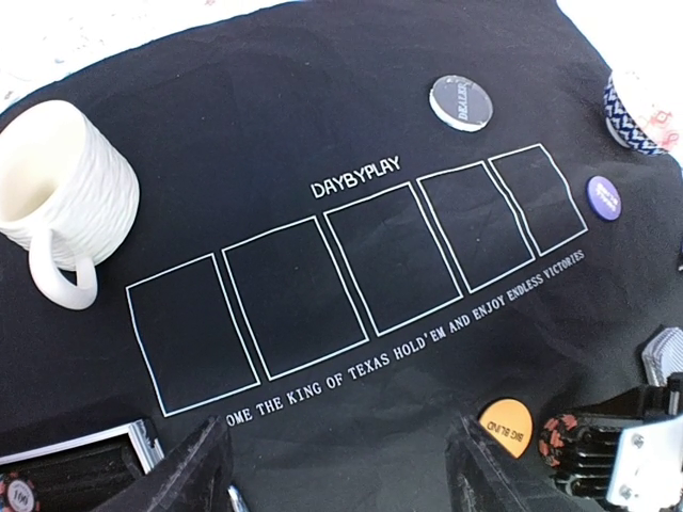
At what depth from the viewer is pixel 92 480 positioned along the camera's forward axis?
16.6 cm

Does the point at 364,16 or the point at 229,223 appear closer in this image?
the point at 229,223

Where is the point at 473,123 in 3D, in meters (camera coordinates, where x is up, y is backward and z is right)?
(0.114, -0.295, 0.120)

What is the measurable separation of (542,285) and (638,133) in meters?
0.209

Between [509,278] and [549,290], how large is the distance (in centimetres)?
4.0

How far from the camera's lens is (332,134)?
0.920 feet

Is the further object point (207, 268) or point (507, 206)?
point (507, 206)

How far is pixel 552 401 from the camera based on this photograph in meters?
0.234

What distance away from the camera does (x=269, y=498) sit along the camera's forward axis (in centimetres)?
19.8

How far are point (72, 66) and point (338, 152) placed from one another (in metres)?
0.313

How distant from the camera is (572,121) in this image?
1.056 ft

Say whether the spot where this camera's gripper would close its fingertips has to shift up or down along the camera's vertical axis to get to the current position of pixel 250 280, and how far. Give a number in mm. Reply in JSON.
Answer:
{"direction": "up", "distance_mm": 33}

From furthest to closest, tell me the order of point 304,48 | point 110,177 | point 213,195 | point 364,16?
1. point 364,16
2. point 304,48
3. point 213,195
4. point 110,177

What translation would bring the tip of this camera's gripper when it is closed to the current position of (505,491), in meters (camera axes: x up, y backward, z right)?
(0.004, 0.037, 0.033)

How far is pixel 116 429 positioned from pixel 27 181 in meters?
0.186

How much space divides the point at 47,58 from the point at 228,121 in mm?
278

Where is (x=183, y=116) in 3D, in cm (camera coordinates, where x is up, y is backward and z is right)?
(11.4, -27.4, -13.1)

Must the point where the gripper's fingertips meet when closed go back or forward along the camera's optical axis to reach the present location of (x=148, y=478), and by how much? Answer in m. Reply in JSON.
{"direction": "back", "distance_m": 0.036}

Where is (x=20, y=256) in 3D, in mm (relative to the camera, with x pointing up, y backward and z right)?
(-4, -224, -266)

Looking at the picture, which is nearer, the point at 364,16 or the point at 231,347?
the point at 231,347

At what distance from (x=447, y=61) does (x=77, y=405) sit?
1.453 feet

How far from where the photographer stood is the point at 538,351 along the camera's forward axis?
0.245m

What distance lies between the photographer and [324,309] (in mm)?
240

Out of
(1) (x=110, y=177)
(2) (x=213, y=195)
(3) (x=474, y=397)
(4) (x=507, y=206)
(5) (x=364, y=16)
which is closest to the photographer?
(1) (x=110, y=177)

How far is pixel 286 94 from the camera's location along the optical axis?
0.289 metres

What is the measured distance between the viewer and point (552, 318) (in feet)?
0.834

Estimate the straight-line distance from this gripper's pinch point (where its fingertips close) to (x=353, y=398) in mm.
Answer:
139
